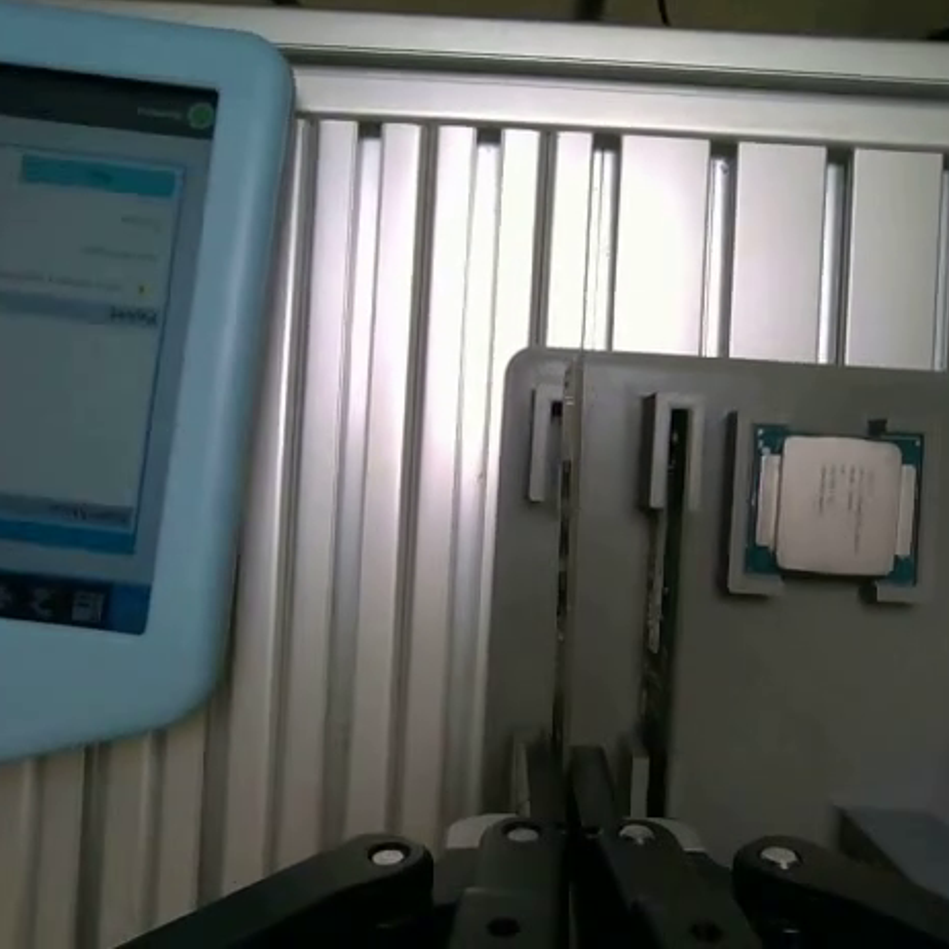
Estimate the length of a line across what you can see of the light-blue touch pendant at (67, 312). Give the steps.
Actual span ≈ 21.8 cm
Endpoints: (67, 9), (67, 746)
Span in the image = 746 - 9 = 737 px
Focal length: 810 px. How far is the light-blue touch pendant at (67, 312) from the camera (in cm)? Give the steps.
Depth = focal length * actual span / span in the image = 810 * 21.8 / 737 = 24.0 cm
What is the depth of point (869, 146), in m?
0.274
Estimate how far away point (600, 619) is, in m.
0.262
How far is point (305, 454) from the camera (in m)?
0.272
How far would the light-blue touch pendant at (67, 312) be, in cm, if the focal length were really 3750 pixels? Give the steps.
Depth = focal length * actual span / span in the image = 3750 * 21.8 / 737 = 110.9 cm
